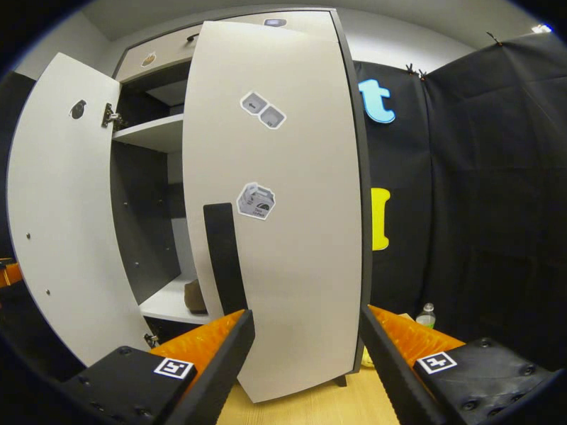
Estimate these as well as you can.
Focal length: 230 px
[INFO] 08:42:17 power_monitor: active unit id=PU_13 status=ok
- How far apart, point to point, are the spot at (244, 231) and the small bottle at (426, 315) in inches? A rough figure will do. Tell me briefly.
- Estimated: 25 inches.
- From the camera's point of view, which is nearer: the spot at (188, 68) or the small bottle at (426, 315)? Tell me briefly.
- Going with the spot at (188, 68).
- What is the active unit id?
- The active unit id is PU_13.
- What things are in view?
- A cabinet with stickers, shelves, black curtains, a blue letter t, a yellow letter-like shape, a bottle and a gripper.
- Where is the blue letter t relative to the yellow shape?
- The blue letter t is above the yellow shape, on the black curtain.
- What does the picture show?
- A gripper with black and orange fingers faces a pale cabinet with an open door and shelves inside, beside black curtains.
